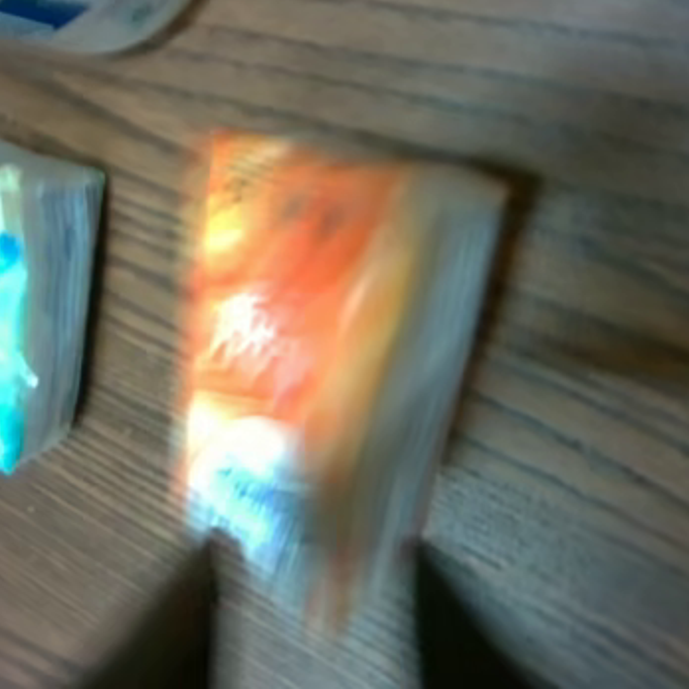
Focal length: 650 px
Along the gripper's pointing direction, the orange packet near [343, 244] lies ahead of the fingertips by 19 mm.
